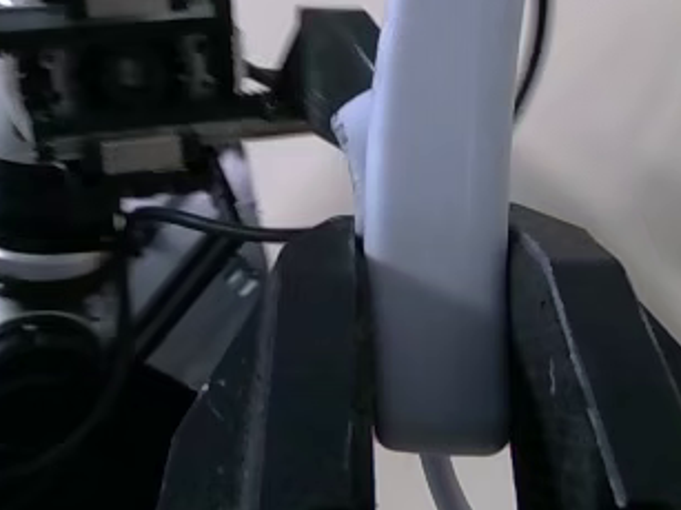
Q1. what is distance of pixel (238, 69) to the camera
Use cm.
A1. 22.6 cm

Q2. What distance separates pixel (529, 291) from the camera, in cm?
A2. 8.0 cm

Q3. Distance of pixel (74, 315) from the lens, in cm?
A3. 34.8 cm

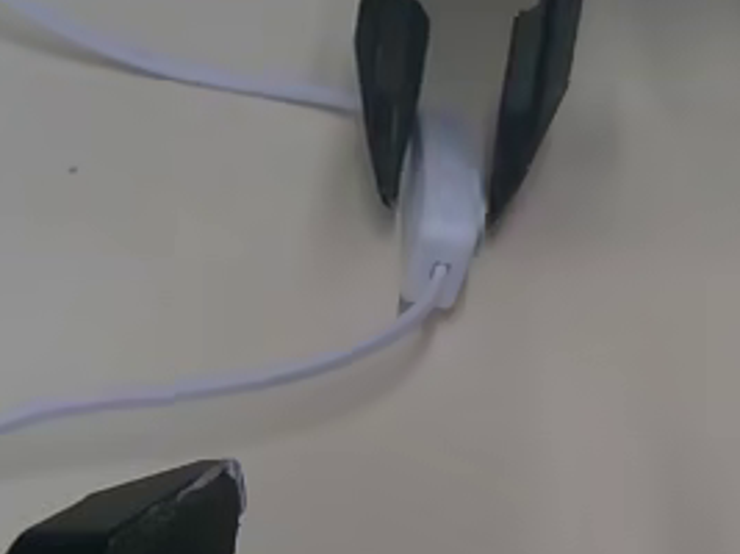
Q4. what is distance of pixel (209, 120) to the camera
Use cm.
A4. 33.3 cm

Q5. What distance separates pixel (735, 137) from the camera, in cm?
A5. 29.8 cm

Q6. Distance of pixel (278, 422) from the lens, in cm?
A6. 24.3 cm

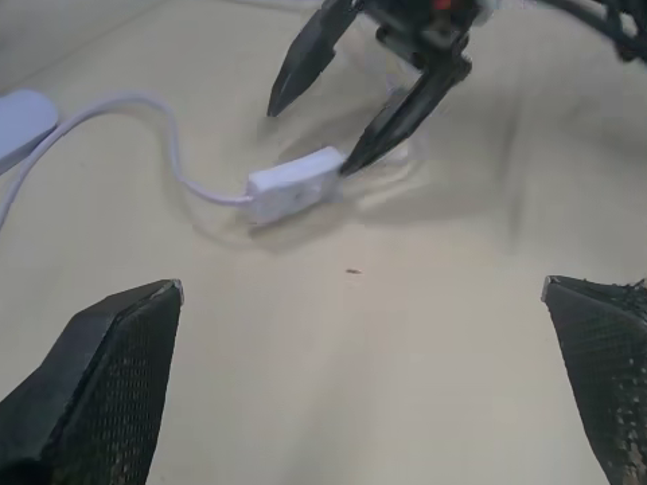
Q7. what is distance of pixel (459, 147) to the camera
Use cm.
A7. 34.9 cm

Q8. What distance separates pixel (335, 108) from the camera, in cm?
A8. 34.6 cm

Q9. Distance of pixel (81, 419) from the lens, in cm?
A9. 6.1 cm

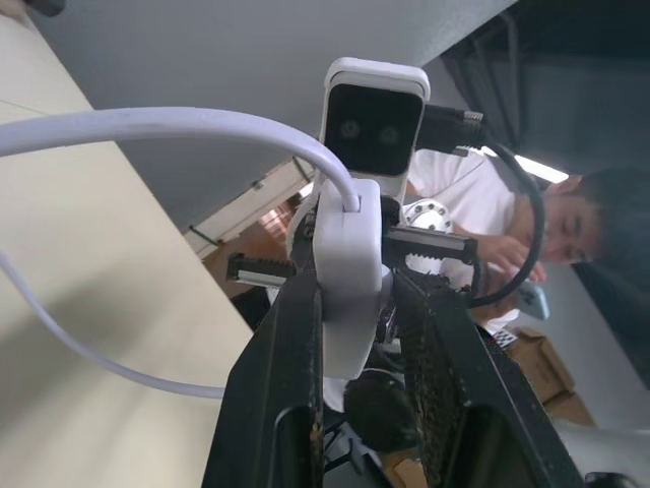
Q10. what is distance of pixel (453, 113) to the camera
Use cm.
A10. 18.3 cm

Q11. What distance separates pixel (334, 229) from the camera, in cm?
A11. 8.8 cm

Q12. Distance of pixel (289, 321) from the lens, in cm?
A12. 7.2 cm

